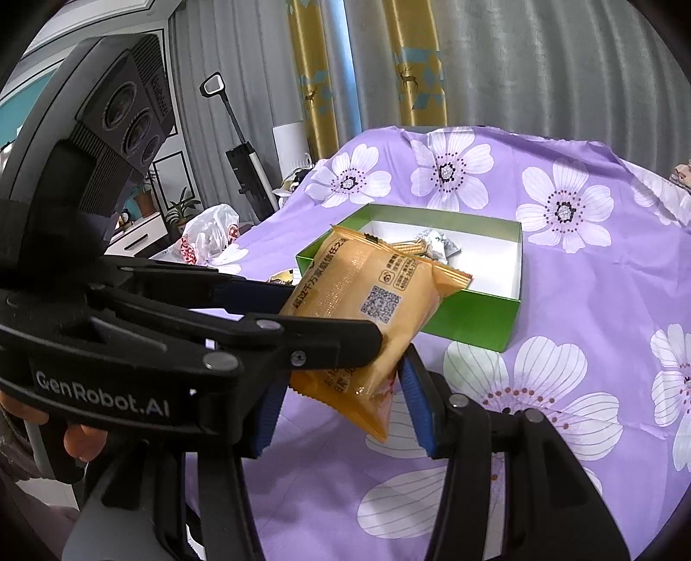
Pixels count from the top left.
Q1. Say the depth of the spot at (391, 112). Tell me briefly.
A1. From the lens, the spot at (391, 112) is about 95.7 centimeters away.

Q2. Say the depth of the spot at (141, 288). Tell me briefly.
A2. From the lens, the spot at (141, 288) is about 9.1 centimeters away.

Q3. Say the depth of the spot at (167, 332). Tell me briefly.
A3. From the lens, the spot at (167, 332) is about 5.4 centimeters away.

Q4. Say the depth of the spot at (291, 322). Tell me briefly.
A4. From the lens, the spot at (291, 322) is about 7.7 centimeters away.

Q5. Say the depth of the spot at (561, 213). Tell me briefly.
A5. From the lens, the spot at (561, 213) is about 39.9 centimeters away.

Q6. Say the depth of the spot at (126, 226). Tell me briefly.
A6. From the lens, the spot at (126, 226) is about 150.9 centimeters away.

